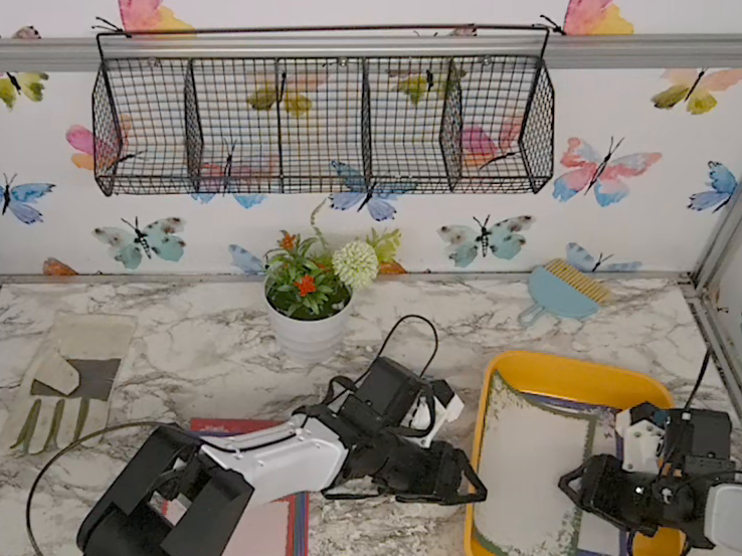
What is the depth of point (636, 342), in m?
1.151
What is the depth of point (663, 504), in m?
0.744
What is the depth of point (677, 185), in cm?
114.2
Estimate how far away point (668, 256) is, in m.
1.258
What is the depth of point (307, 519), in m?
0.966
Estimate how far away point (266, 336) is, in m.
1.138
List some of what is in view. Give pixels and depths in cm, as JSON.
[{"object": "blue dustpan brush", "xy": [558, 292], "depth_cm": 121.8}, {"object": "beige work glove", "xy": [61, 400], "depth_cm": 107.3}, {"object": "potted flower plant", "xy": [310, 285], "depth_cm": 101.7}]
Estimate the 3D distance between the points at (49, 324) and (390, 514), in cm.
60.0
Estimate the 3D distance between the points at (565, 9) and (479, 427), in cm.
53.3
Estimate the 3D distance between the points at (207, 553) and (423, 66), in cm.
67.5
